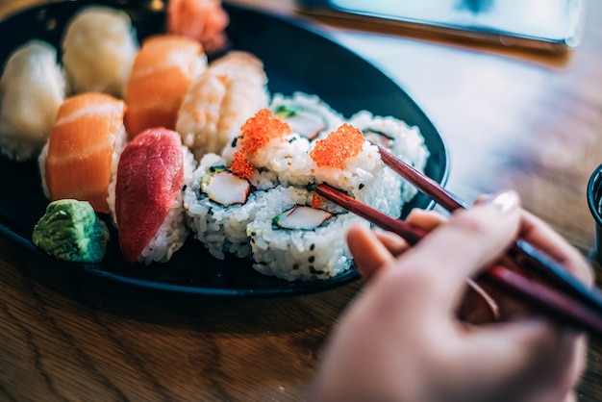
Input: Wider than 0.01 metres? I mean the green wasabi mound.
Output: Yes
